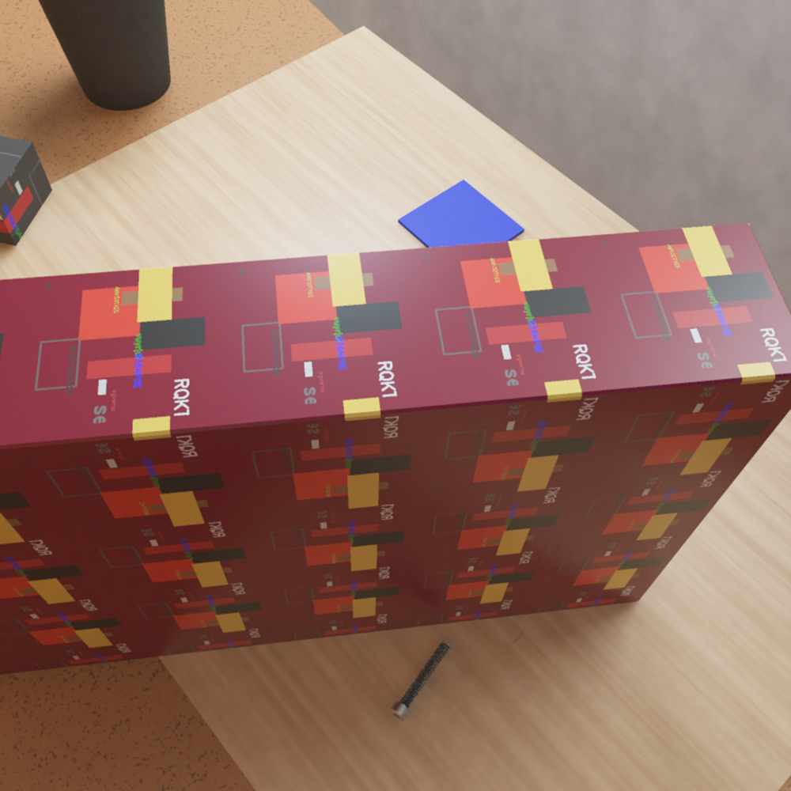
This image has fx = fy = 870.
Between the bolt at pixel x=419, y=683 and the tile at pixel x=459, y=219, the one closer to the camera is the bolt.
Measured from the camera, the farther of point x=671, y=570 and point x=559, y=521 is point x=671, y=570.
The z-distance from the camera to point x=615, y=459 is 27 cm.
Comparing point x=595, y=543 with point x=655, y=69, the nearer to the camera is point x=595, y=543.
